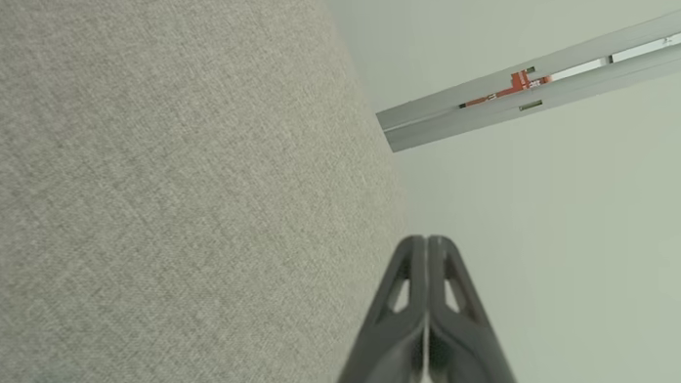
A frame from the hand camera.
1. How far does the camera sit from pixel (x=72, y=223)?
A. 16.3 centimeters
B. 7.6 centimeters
A
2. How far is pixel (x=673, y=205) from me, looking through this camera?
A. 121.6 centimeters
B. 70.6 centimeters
B
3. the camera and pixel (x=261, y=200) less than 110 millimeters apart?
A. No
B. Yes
A
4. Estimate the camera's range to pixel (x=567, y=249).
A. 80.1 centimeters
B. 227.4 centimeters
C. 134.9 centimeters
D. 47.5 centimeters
A
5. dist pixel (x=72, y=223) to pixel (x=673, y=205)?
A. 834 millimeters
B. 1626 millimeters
A
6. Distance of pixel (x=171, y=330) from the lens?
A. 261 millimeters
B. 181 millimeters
B
